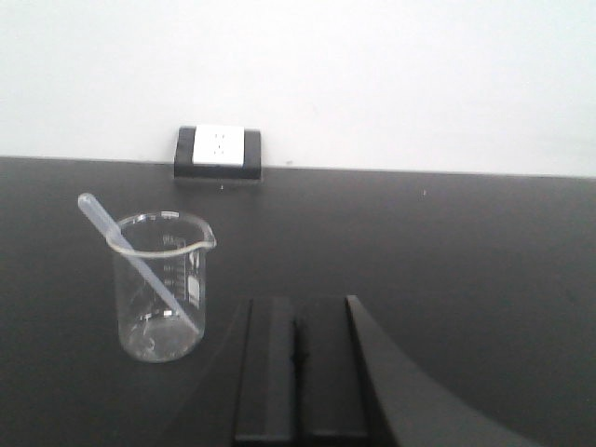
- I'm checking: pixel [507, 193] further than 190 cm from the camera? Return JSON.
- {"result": false}
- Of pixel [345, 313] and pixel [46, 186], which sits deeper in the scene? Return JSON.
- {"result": "pixel [46, 186]"}
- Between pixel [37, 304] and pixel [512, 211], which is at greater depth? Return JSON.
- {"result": "pixel [512, 211]"}
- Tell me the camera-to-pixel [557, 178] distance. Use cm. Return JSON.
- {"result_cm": 94.2}
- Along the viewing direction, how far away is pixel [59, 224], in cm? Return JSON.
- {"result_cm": 59.0}
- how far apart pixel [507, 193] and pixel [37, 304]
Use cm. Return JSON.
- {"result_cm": 74.7}
